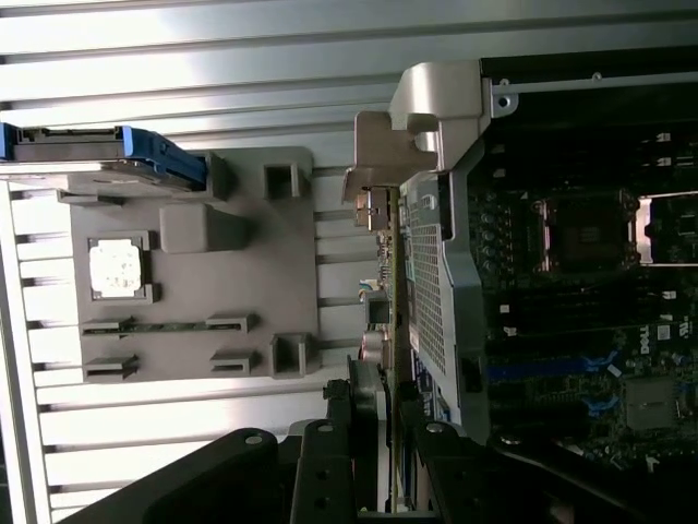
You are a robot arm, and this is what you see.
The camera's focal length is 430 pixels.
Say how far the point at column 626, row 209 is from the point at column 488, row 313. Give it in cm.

15.3 centimetres

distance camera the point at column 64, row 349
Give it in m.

0.400 metres

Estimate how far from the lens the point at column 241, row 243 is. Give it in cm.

37.5 centimetres

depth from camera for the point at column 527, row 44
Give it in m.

0.388 metres

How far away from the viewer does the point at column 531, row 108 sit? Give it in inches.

9.6 inches

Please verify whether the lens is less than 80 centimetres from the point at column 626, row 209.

Yep

